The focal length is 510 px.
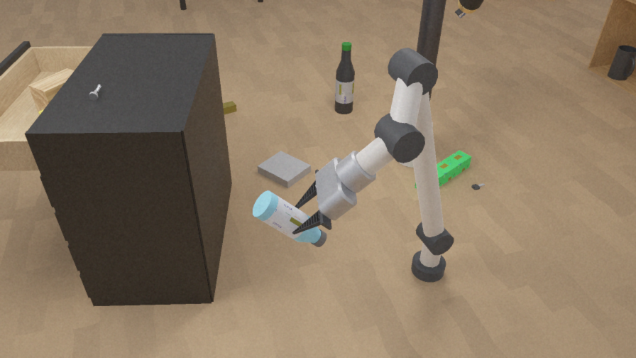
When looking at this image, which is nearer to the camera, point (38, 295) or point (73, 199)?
point (73, 199)

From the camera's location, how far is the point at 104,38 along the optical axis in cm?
109.0

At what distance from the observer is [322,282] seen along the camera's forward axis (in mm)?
1099

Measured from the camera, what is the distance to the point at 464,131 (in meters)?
1.60

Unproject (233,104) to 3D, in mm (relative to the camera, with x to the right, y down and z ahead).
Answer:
(-276, -243, 1663)

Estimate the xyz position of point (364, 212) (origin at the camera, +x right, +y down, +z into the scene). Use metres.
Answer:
(0.118, 0.084, 1.284)

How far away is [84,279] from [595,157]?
1388 mm

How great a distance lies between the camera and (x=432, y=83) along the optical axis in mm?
781

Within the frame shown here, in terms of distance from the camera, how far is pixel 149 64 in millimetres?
989

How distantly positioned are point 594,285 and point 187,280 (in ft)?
2.83

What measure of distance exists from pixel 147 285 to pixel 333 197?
464mm

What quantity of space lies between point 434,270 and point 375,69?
1.06m

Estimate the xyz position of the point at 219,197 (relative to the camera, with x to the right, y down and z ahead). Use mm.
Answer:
(-224, 41, 1156)

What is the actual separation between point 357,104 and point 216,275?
2.825ft

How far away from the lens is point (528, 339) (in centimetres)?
98.9

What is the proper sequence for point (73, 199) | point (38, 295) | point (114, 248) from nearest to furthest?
point (73, 199) < point (114, 248) < point (38, 295)

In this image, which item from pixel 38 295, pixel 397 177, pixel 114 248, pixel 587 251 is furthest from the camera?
pixel 397 177

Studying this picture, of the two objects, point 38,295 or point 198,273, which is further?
point 38,295

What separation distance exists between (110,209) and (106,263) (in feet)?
0.46

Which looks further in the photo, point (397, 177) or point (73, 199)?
point (397, 177)

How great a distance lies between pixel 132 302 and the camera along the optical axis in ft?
3.40

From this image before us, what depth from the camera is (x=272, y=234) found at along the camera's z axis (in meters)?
1.22

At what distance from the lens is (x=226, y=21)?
7.630 ft
